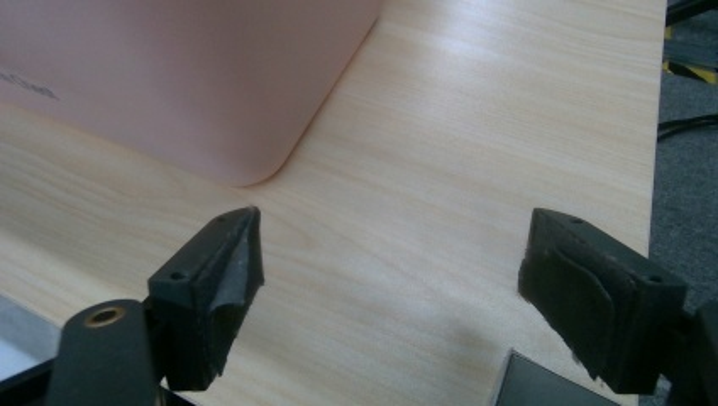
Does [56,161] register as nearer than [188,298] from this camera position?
No

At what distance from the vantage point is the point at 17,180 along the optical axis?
15.9 centimetres

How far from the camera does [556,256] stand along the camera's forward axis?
8.5 centimetres

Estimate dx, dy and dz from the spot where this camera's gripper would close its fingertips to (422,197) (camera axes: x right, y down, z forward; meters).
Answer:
(0.017, -0.009, 0.037)

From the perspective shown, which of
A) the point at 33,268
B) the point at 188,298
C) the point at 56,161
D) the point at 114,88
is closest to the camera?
the point at 188,298

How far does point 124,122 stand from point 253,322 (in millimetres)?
90

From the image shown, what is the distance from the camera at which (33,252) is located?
142 millimetres

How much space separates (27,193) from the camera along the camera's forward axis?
6.09 inches

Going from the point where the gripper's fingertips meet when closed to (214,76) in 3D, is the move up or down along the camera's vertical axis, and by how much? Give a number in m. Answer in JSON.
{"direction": "up", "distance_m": 0.043}

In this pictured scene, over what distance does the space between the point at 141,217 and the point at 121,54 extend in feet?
0.231

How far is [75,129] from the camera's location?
0.556 ft

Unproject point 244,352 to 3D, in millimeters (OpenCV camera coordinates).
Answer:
(-38, 50, 123)

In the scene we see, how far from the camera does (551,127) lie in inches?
6.47

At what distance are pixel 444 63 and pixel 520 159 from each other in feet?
0.212

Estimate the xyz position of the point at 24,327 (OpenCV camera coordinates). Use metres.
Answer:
(-0.118, 0.044, 0.129)

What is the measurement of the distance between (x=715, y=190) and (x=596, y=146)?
0.927 meters

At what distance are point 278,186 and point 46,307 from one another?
0.093 metres

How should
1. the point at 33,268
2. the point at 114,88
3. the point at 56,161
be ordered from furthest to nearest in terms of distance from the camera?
the point at 56,161
the point at 33,268
the point at 114,88

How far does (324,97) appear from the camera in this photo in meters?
0.171

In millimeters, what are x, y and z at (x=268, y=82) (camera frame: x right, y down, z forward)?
(-31, -41, 125)

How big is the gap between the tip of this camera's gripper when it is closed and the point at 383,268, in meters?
0.030

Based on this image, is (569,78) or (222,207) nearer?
(222,207)

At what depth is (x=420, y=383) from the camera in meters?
0.117

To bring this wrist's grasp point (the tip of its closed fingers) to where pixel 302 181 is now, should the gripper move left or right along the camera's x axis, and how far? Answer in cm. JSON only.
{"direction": "left", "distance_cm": 3.2}

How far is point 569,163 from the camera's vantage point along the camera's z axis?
15.5cm

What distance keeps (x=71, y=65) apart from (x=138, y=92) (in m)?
0.024

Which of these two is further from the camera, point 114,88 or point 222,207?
point 222,207
